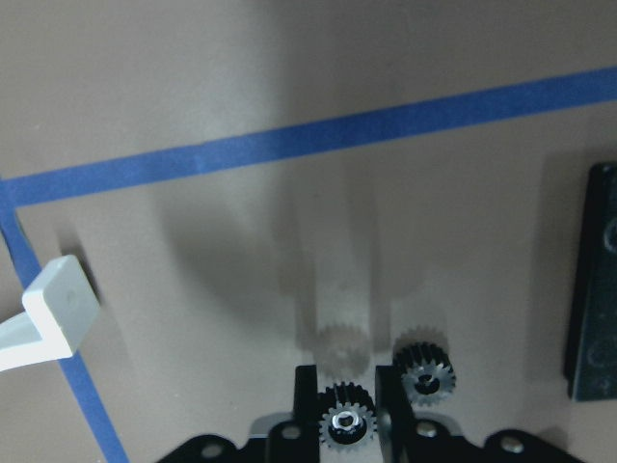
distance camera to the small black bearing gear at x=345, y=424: 6.3 in
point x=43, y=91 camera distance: 5.3 in
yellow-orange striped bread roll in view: False
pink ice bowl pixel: Can't see any pink ice bowl
